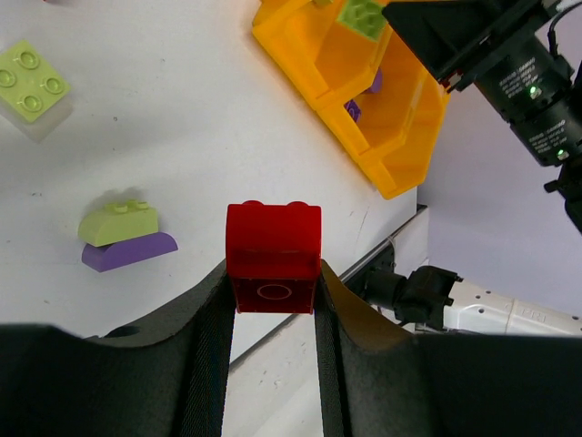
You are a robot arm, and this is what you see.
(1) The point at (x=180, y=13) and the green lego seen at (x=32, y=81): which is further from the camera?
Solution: point at (x=180, y=13)
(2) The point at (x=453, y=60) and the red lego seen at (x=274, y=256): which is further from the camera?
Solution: point at (x=453, y=60)
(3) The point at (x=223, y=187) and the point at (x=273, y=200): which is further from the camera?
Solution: point at (x=273, y=200)
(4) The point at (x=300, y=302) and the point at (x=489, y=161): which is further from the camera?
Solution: point at (x=489, y=161)
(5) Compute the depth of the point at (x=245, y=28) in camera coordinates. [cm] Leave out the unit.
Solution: 34.6
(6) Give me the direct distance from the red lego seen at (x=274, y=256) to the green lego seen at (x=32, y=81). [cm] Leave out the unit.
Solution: 17.9
